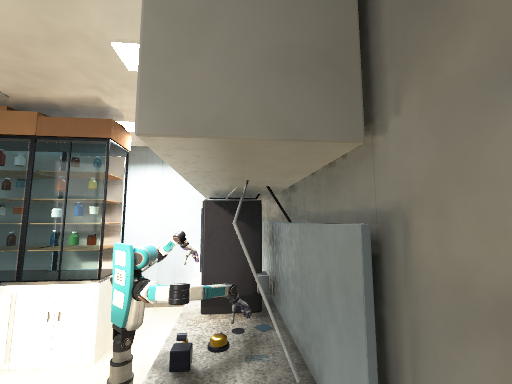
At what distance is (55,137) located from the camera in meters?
2.94

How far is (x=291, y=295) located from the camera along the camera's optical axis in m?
1.44

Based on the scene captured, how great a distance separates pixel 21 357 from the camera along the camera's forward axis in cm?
262.9

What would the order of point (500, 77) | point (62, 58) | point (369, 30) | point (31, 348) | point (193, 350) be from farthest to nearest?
point (31, 348), point (62, 58), point (193, 350), point (369, 30), point (500, 77)

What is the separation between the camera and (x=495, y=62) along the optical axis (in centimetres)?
44.2

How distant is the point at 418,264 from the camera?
0.62 m

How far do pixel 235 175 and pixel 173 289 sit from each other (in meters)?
0.61

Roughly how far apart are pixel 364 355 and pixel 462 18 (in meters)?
0.81

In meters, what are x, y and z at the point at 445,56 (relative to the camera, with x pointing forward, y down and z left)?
(0.546, -0.297, -0.415)

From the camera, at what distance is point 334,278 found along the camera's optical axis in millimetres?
849

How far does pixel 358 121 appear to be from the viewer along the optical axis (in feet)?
2.36

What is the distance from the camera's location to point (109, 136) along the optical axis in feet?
9.82

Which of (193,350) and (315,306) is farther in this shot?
(193,350)

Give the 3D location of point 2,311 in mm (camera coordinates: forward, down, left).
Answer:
(2660, 1276, 2706)

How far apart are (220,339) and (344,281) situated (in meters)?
0.83

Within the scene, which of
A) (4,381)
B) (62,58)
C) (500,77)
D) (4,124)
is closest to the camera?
(500,77)

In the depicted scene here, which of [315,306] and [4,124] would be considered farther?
[4,124]

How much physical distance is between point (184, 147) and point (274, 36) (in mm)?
418

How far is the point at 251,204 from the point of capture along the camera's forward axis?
186.5cm

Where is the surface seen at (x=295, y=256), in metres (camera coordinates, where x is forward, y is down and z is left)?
(1.361, 0.352, -0.216)

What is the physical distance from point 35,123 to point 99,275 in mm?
1927

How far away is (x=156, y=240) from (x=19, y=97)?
2814 mm

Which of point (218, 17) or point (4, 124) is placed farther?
point (4, 124)
